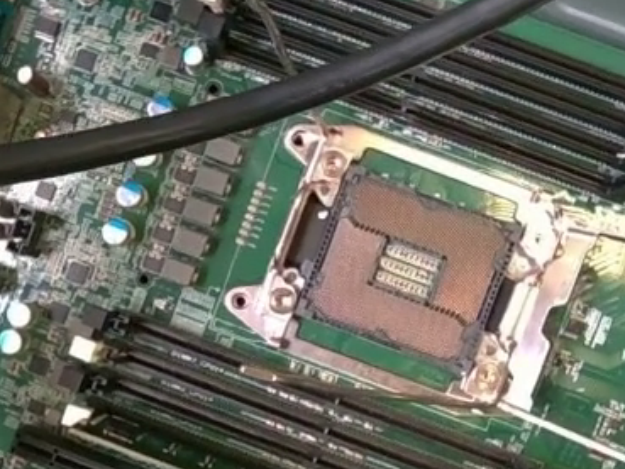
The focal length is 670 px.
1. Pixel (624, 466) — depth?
0.219 metres.
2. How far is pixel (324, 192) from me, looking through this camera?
0.219 metres.
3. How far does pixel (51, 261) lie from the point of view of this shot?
0.216 metres.
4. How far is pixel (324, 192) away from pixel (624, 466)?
0.133 metres.
